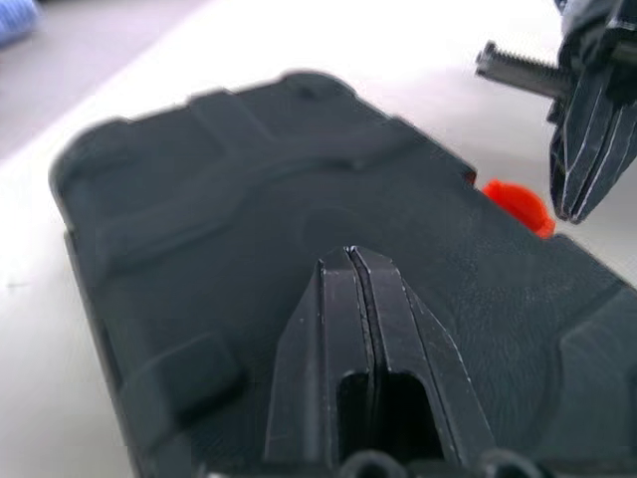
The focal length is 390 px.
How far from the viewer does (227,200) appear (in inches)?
5.03

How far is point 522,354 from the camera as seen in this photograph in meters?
0.10

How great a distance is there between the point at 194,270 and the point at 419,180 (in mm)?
81

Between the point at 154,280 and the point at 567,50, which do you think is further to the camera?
the point at 567,50

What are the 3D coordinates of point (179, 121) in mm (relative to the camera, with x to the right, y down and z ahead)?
(-55, -48, 156)

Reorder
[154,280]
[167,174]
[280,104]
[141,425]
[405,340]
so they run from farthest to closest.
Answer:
[280,104], [167,174], [154,280], [141,425], [405,340]

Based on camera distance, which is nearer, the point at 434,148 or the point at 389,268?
the point at 389,268

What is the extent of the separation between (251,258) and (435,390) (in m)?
0.07

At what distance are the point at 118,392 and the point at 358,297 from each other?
6.4cm

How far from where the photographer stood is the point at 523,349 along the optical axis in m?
0.10

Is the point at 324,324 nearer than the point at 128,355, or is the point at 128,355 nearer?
the point at 324,324

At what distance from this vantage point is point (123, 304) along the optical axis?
0.10m

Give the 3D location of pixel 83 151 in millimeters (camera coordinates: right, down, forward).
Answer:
(-95, -37, 156)

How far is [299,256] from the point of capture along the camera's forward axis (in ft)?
0.37

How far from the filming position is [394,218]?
12.5 centimetres

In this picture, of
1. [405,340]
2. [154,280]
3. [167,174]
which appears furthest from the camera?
[167,174]

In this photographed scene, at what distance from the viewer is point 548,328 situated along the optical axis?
0.338 ft

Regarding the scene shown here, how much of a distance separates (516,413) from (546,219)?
0.08 meters

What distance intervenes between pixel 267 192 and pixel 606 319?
0.11 meters

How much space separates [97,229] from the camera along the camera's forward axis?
0.12m

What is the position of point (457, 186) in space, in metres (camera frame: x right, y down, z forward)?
(0.049, -0.020, 0.136)

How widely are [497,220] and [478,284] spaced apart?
0.03m

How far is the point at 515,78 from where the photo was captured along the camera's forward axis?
0.20m
